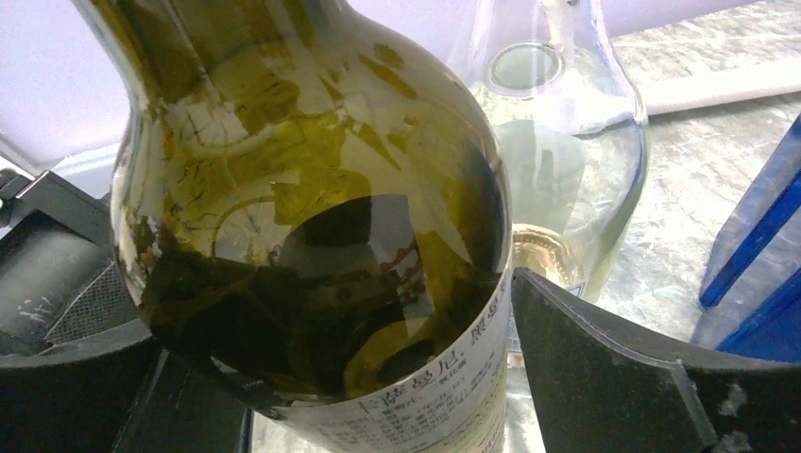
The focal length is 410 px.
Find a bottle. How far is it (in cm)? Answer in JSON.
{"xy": [313, 228], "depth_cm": 6.4}
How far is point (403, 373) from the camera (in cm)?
7.6
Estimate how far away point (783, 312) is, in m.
0.13
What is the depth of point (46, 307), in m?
0.15
